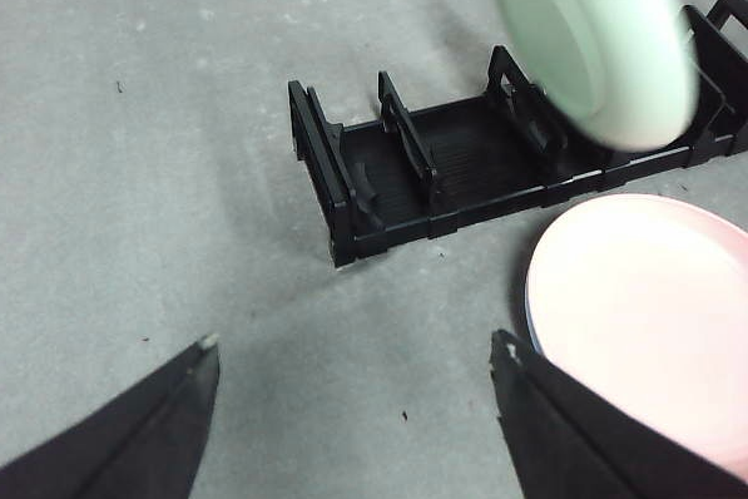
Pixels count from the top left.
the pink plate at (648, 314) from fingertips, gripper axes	204 millimeters right / 136 millimeters down / 248 millimeters forward
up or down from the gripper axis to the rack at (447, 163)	down
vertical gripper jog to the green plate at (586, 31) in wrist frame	57 millimeters up
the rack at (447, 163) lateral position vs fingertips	74 millimeters right
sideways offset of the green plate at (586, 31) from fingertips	110 millimeters right
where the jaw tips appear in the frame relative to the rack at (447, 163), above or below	below
